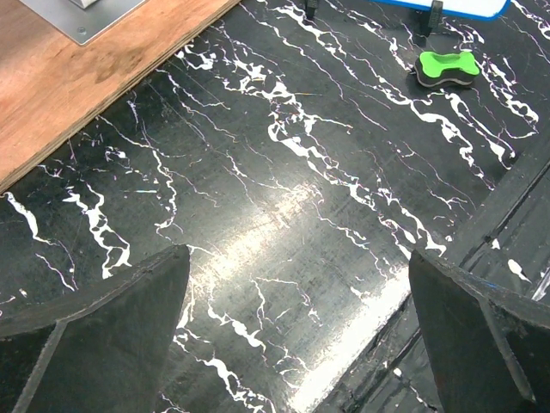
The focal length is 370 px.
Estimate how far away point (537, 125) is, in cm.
45.2
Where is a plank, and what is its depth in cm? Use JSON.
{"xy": [32, 85], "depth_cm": 34.1}
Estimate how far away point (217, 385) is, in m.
0.29
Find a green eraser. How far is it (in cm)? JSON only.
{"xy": [439, 68], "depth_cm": 42.6}
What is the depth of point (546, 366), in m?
0.07
